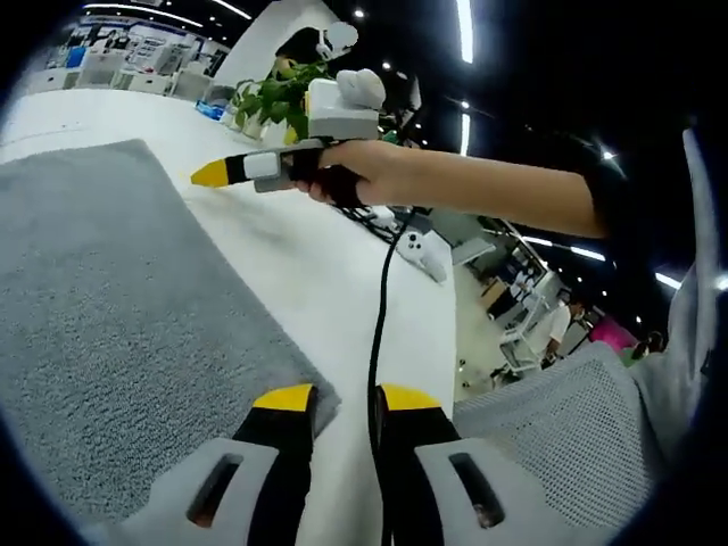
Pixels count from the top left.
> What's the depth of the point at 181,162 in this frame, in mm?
about 230 millimetres
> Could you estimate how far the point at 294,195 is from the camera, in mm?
about 385 millimetres
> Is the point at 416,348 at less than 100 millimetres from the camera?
no
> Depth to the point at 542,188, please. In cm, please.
about 16.4 centimetres
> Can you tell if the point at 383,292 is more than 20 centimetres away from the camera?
yes
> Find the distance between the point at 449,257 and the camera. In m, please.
about 1.009 metres
